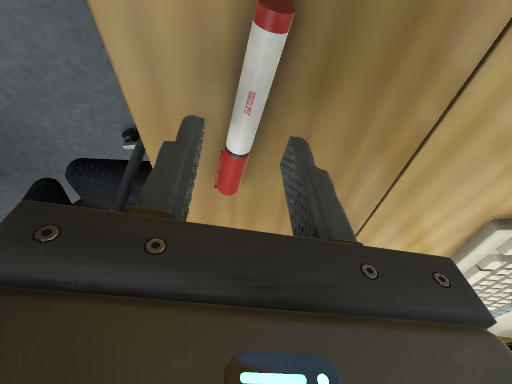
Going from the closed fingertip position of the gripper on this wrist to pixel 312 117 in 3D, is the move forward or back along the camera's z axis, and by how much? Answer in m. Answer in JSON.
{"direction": "forward", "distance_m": 0.026}

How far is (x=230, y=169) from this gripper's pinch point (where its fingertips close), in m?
0.045

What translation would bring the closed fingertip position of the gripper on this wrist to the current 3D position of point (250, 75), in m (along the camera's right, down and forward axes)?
(0.003, -0.031, -0.013)

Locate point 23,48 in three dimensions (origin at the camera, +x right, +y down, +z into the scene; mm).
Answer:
(-751, -464, 893)

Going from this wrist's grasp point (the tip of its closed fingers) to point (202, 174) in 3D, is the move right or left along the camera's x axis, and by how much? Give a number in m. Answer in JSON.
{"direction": "left", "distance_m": 0.037}

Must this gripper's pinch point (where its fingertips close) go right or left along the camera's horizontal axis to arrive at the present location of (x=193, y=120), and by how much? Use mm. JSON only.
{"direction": "left", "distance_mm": 24}

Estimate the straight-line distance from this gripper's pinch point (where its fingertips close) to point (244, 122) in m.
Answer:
0.016

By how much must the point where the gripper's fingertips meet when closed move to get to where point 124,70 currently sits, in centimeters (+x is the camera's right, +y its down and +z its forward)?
(-6.7, -4.1, 0.3)

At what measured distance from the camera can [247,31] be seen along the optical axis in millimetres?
136

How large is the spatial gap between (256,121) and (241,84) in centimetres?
2.4

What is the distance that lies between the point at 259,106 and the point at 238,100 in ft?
0.039

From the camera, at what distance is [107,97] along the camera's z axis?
3.395 feet

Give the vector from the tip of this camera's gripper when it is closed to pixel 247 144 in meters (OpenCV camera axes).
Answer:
(0.001, -0.003, 0.025)

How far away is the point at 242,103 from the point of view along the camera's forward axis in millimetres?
151

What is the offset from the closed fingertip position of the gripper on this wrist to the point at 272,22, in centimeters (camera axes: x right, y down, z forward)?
(1.3, -4.5, -3.4)

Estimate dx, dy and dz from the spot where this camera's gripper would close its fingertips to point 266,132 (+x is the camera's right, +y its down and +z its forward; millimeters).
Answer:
(13, -14, 37)

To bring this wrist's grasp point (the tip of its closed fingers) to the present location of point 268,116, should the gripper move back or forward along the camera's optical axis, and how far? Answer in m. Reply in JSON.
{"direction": "forward", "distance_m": 0.026}

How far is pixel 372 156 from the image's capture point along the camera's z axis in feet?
0.668

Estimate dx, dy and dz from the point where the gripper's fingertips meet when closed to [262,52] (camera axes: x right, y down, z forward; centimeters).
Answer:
(0.9, -3.7, -2.3)

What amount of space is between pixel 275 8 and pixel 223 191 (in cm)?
12.9
